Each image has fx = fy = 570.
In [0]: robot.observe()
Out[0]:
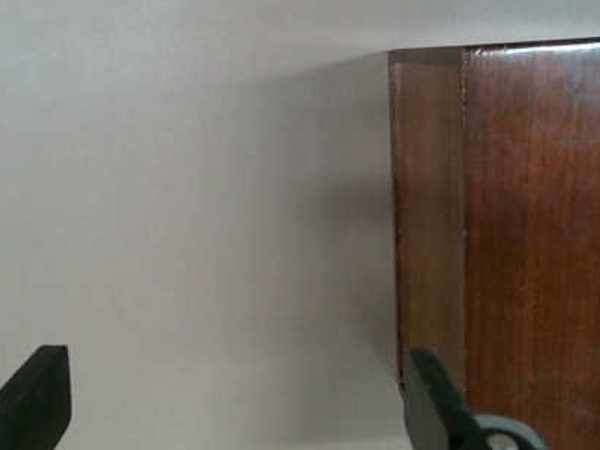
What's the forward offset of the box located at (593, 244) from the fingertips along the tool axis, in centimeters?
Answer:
19.1
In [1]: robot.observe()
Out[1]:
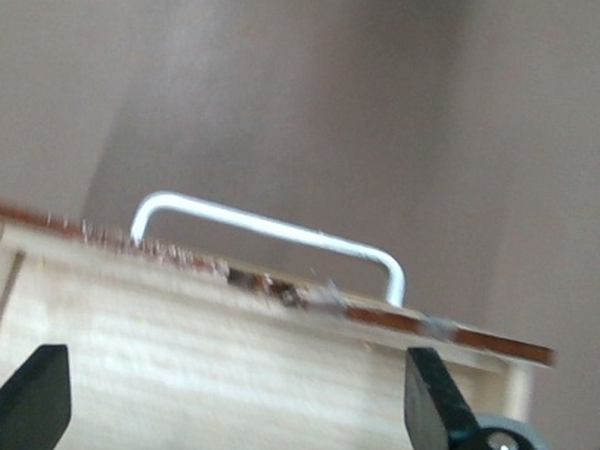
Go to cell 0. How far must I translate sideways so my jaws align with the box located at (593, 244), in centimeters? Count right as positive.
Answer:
21.0
